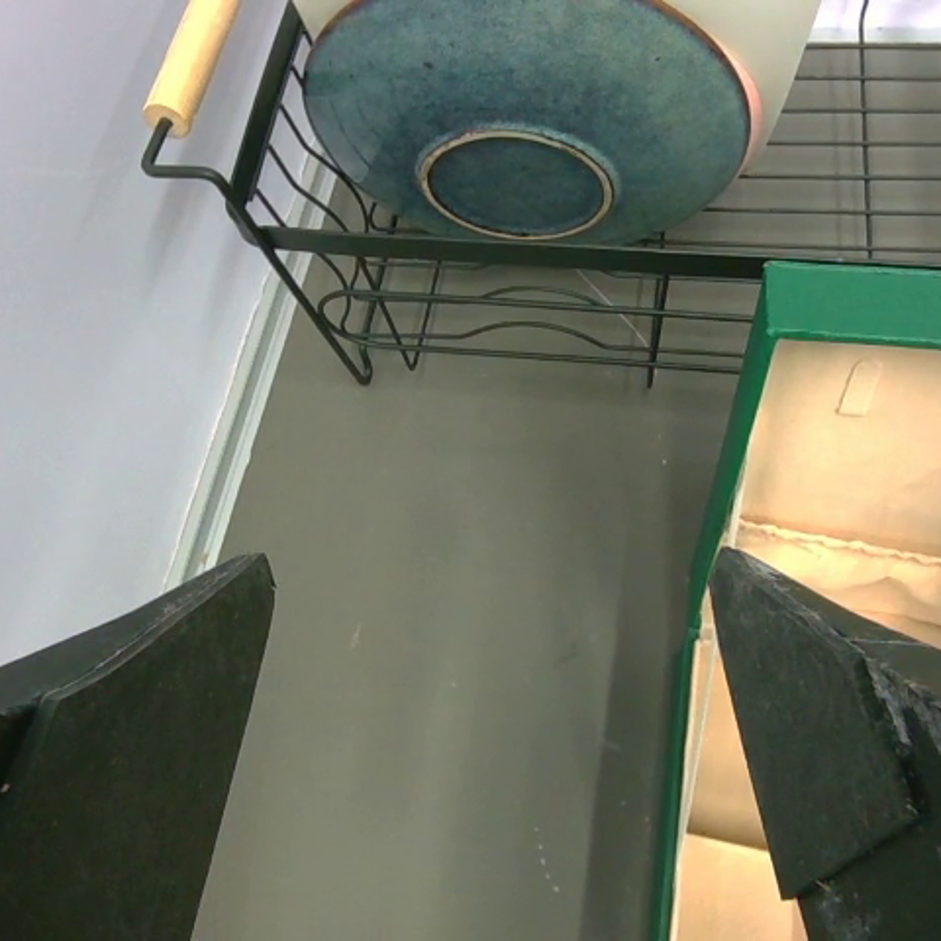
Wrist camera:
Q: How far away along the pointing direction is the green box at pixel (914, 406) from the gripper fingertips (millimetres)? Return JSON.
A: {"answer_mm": 87}
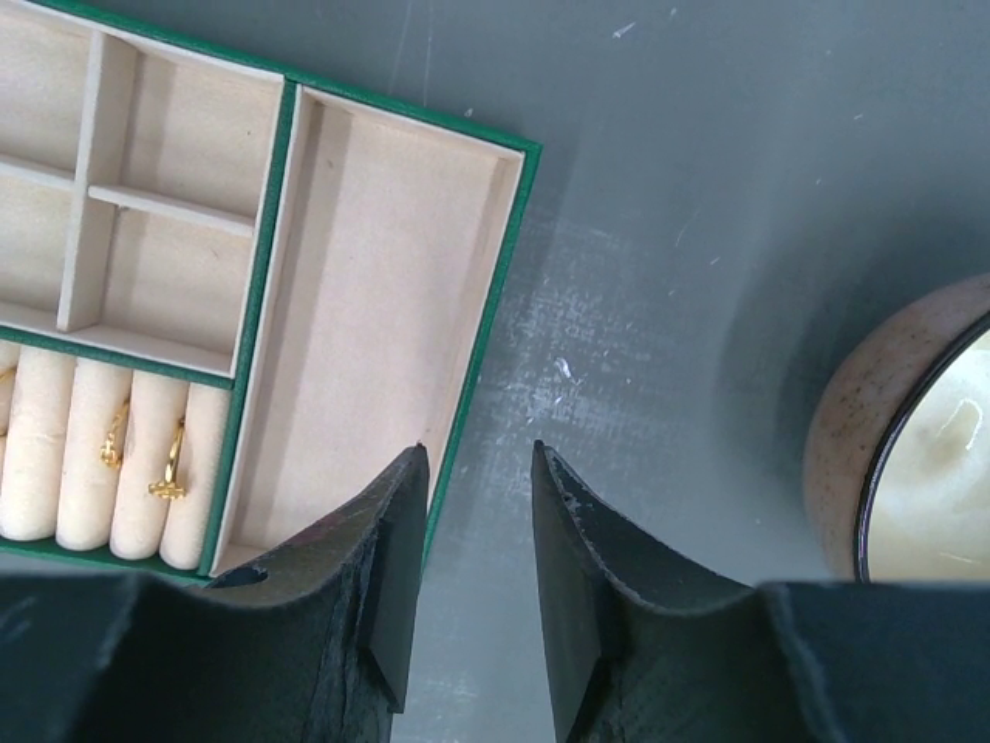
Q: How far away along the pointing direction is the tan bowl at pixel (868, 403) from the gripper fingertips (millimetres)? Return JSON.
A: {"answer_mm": 18}
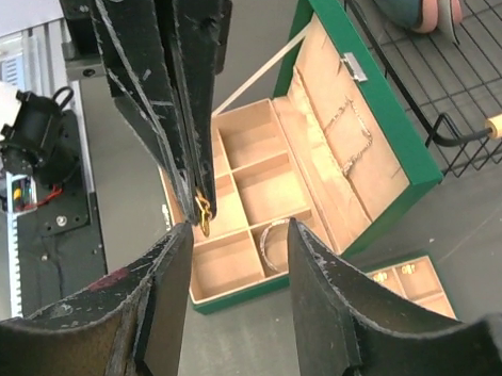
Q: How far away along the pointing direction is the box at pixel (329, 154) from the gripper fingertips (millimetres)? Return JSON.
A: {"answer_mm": 234}
